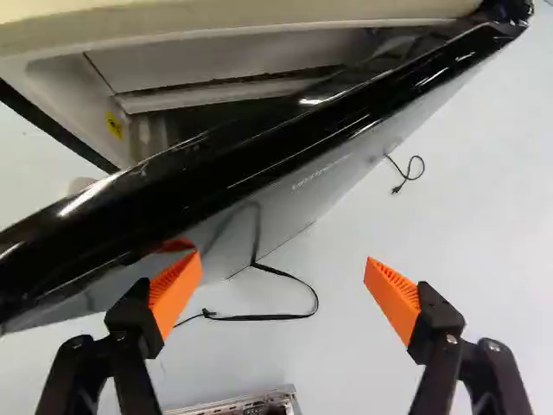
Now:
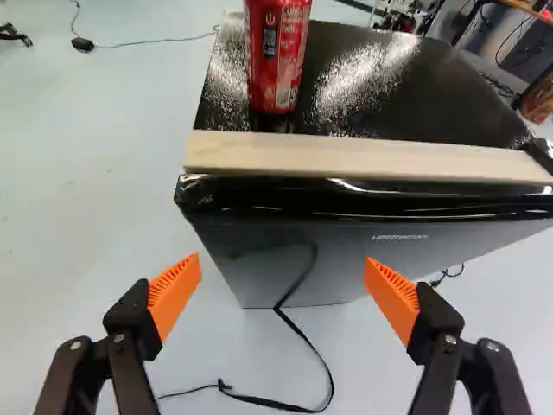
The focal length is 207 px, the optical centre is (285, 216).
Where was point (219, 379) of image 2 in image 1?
[203, 308]
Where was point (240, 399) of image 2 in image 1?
[227, 320]
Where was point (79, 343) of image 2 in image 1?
on the gripper
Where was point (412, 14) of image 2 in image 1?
out of view
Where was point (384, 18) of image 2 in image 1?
out of view
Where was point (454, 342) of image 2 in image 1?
on the gripper
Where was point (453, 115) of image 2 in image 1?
out of view
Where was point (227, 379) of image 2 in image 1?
[210, 309]
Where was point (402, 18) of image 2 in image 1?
out of view
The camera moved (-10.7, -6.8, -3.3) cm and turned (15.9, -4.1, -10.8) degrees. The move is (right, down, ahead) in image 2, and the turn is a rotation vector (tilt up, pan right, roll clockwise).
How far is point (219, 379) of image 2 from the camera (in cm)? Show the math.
Same point in image 1: (203, 308)
Lens distortion: small
Without the rotation = (203, 308) rotated by (-15.9, 4.1, 10.8) degrees = (184, 364)
Parallax in x = 184 - 219 = -35 px
Pixels from centre = 184 - 285 = -101 px
Depth = (focal length × move right - pixels from centre × move ahead) / parallax = (207 × (-10.7) - (-101) × (-3.3)) / (-35) = (-2214.9 - 333.3) / (-35) = -2548.2 / (-35) = 72.8 cm
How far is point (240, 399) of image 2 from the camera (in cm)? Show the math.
Same point in image 1: (227, 320)
Lens distortion: small
Without the rotation = (227, 320) rotated by (-15.9, 4.1, 10.8) degrees = (205, 387)
Parallax in x = 205 - 240 = -35 px
Pixels from centre = 205 - 285 = -80 px
Depth = (focal length × move right - pixels from centre × move ahead) / parallax = (207 × (-10.7) - (-80) × (-3.3)) / (-35) = (-2214.9 - 264) / (-35) = -2478.9 / (-35) = 70.8 cm
